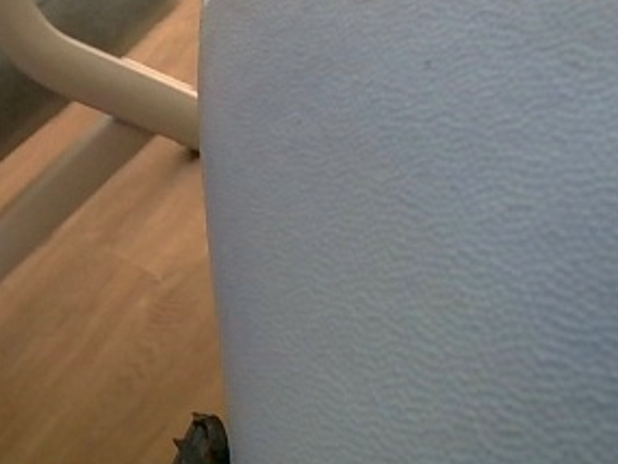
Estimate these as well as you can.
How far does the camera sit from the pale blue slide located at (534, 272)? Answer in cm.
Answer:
6.3 cm
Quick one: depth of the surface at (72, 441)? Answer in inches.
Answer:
35.7 in
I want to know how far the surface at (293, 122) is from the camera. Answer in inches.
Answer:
2.9 in
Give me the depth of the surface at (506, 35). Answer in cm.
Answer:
6.5 cm
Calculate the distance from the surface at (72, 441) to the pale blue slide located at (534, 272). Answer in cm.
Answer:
91.4 cm
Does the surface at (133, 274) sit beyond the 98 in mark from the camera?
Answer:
No
